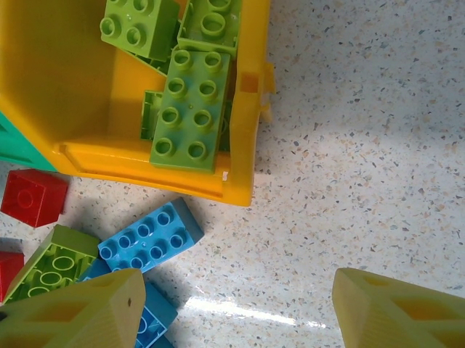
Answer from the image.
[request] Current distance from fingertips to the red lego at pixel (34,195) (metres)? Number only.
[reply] 0.174
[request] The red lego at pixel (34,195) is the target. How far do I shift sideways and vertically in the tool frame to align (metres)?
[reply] left 0.140, then down 0.026
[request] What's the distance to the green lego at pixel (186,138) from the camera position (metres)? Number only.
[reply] 0.137
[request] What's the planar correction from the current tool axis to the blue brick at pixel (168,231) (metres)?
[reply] left 0.043, then down 0.039
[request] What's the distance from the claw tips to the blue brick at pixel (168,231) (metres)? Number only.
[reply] 0.097
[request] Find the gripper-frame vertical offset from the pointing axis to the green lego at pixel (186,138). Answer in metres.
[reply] up 0.028
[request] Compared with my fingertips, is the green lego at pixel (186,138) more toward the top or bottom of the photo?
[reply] top
